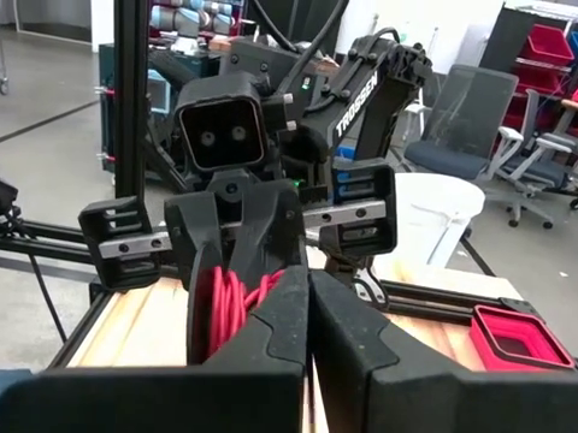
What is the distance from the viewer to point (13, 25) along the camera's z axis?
18.645 ft

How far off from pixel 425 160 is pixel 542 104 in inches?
72.64

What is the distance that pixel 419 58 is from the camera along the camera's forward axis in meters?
0.477

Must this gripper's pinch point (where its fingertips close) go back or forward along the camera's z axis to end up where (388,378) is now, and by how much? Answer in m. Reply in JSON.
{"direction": "back", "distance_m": 0.055}

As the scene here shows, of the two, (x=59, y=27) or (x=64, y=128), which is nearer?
(x=64, y=128)

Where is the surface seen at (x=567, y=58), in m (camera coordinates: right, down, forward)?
(2.774, -1.579, 3.988)

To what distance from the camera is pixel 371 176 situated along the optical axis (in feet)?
0.728

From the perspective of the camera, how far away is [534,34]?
4.172 metres

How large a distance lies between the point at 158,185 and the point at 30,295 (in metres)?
1.209

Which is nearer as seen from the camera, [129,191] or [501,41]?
[129,191]

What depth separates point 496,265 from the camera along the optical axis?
8.590ft

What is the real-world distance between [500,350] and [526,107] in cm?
326.3

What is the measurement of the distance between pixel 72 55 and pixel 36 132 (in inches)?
124.53

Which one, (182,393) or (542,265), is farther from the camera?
(542,265)

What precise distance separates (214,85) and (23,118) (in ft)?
12.743

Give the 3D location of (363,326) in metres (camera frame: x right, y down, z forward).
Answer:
(0.013, 0.020, 0.070)

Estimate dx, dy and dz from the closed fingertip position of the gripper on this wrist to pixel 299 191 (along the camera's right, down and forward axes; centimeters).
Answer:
(0.0, -3.3, 11.8)

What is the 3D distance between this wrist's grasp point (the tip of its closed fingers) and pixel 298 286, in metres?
0.021

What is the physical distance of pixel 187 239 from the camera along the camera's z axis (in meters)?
0.190

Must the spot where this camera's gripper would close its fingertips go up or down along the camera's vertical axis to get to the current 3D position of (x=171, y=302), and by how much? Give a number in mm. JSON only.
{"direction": "down", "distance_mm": 116}

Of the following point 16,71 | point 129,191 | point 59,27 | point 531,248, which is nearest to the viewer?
point 129,191

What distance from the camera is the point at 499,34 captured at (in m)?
4.180

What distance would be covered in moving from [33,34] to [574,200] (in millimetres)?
7399

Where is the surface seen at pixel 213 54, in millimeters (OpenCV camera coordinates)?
(-441, -943, 2250)

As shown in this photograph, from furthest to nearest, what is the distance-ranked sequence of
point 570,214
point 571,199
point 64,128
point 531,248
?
1. point 571,199
2. point 570,214
3. point 64,128
4. point 531,248

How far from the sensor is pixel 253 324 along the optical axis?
7.0 centimetres

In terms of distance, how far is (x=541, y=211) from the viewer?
346.2cm
